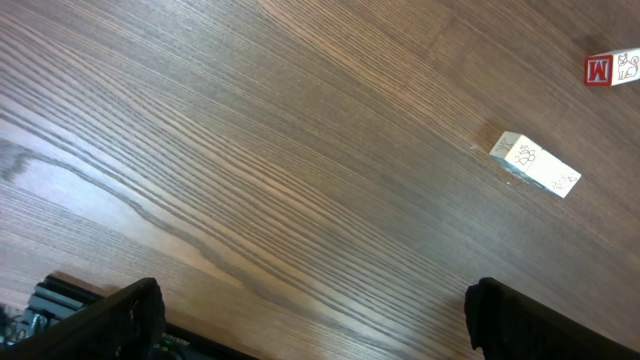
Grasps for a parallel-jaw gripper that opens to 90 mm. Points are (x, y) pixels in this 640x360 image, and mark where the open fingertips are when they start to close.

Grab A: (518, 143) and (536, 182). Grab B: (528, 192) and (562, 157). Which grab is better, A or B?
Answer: B

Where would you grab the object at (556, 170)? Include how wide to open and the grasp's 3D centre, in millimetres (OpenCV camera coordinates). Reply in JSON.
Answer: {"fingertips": [[513, 183], [542, 142]], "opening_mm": 54, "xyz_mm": [232, -20, 360]}

